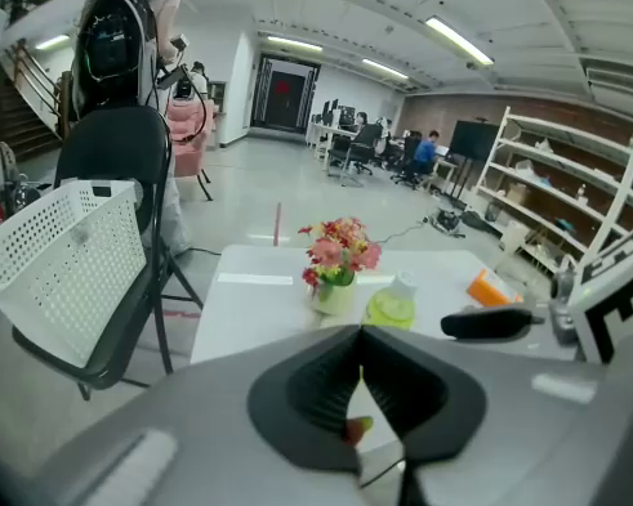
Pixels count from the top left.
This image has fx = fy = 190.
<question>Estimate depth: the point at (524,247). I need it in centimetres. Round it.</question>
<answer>168 centimetres</answer>
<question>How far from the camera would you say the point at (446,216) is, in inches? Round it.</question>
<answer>82 inches</answer>
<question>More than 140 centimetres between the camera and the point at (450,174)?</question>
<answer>Yes</answer>
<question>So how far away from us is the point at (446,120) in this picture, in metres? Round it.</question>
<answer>3.36 metres</answer>
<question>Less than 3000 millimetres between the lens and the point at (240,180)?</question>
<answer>Yes</answer>
